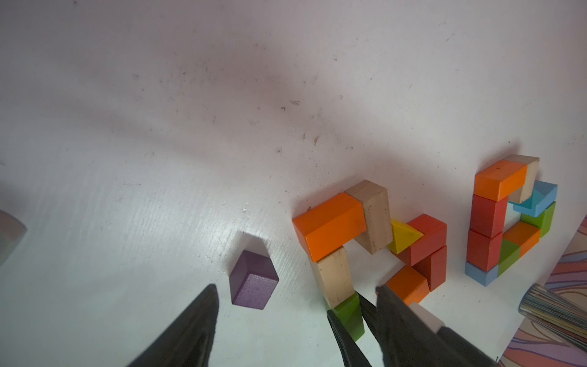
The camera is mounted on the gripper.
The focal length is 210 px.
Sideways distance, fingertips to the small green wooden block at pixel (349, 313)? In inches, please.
right: 2.3 in
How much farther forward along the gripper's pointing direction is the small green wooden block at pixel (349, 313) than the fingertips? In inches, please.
2.7 in
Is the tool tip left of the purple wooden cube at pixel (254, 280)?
no
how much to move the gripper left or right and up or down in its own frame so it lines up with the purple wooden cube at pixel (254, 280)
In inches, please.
left: 1.2 in / down: 2.0 in
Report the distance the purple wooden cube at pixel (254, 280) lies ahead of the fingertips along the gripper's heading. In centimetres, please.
4.9 cm
